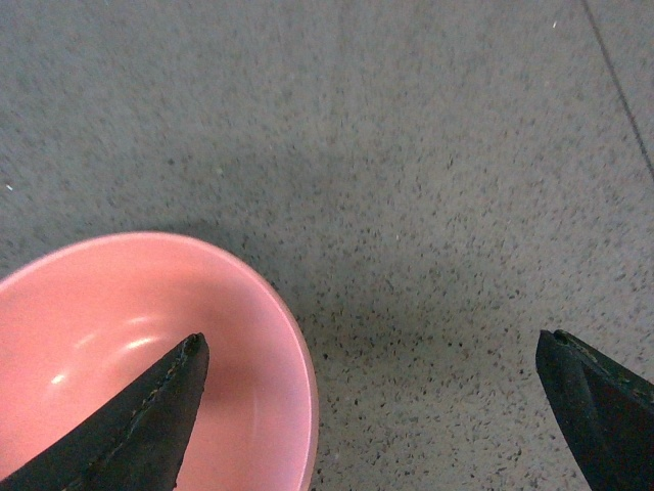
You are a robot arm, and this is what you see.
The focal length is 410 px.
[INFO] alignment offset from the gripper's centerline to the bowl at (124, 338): 10.3 centimeters to the left, 6.0 centimeters down.
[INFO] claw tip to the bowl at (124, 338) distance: 13.6 centimeters.
